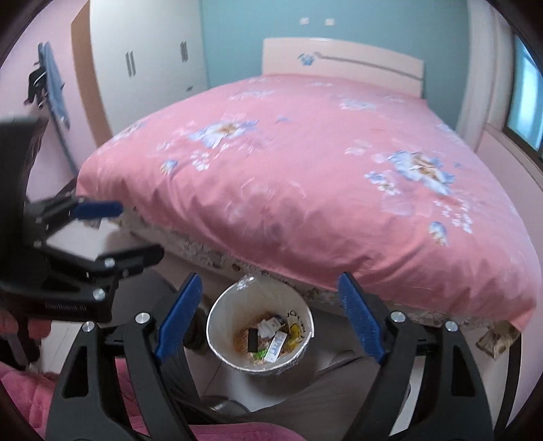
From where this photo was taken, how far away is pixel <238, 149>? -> 19.2 inches.
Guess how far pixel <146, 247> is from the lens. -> 5.0 inches.
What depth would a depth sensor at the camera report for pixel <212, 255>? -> 21.5 inches.
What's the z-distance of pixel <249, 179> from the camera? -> 15.9 inches.
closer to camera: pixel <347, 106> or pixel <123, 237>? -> Pixel <347, 106>.
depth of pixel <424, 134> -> 25.6 inches.
